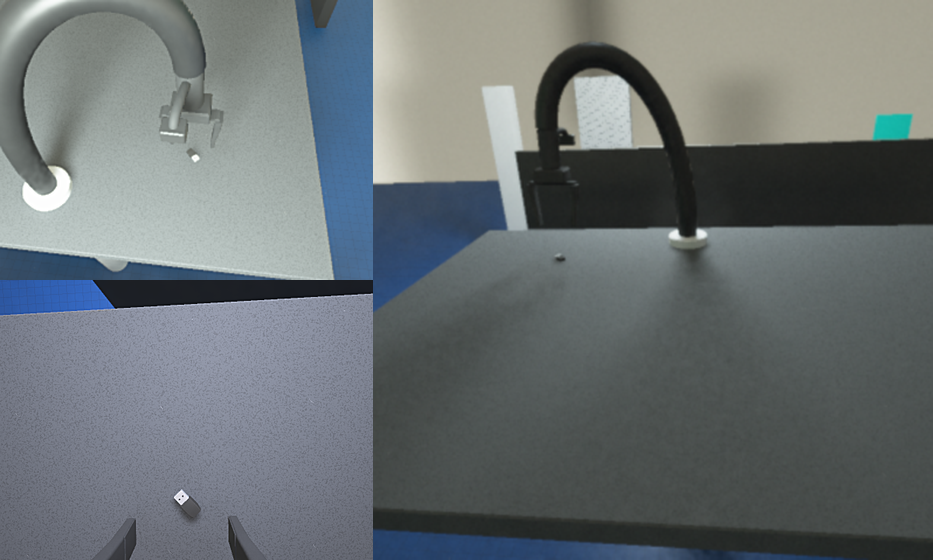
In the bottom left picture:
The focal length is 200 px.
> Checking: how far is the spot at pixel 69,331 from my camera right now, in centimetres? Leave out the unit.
23
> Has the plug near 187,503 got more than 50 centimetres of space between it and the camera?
Nope.
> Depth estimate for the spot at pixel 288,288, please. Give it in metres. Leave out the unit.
0.68
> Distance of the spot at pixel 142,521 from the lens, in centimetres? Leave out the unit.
24
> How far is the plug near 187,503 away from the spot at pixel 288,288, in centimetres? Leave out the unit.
79
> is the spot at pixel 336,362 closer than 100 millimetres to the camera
Nope.
